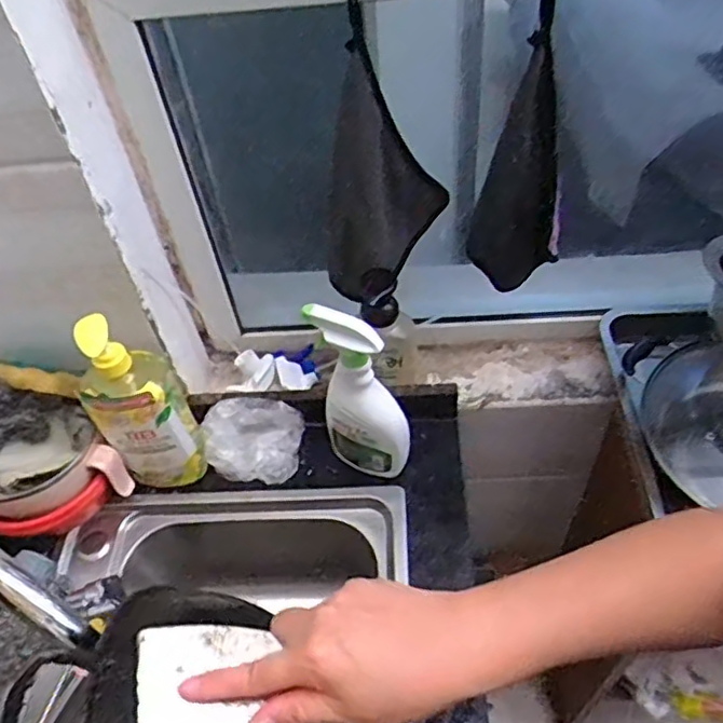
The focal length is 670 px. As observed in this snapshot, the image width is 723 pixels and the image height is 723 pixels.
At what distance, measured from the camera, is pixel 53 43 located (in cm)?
57.8

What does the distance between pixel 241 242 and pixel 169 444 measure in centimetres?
31.5

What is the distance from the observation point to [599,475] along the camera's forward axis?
2.725 feet

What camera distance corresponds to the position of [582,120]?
3.634 feet

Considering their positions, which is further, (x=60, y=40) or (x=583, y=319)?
(x=583, y=319)

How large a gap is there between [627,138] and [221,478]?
34.76 inches

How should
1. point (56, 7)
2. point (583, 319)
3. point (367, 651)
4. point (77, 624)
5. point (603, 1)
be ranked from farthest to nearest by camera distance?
point (583, 319) → point (603, 1) → point (56, 7) → point (77, 624) → point (367, 651)

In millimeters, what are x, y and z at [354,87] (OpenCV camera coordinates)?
(-7, -274, 667)

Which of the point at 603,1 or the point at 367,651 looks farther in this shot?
the point at 603,1

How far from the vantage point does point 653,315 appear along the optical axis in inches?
34.86

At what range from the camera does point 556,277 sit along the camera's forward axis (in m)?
1.002

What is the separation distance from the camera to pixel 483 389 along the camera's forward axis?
91.0cm

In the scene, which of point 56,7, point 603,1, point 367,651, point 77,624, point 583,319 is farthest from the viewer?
point 583,319

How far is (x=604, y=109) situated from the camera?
1.045 m

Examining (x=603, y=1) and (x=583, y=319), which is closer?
(x=603, y=1)

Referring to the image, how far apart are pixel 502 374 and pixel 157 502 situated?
48.5 cm

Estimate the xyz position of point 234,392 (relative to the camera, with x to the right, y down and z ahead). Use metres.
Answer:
(-0.165, 0.040, 0.871)

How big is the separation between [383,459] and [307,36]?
46.4 centimetres

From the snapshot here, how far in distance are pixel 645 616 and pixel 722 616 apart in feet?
0.149

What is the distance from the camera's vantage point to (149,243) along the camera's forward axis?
30.65 inches

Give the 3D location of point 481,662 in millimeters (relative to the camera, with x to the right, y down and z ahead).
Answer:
(63, 157, 348)

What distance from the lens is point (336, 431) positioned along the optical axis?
2.627 ft

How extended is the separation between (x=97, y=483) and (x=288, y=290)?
0.396 metres
